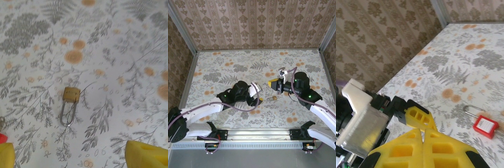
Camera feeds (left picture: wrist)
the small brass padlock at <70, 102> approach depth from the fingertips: 17.7 centimeters
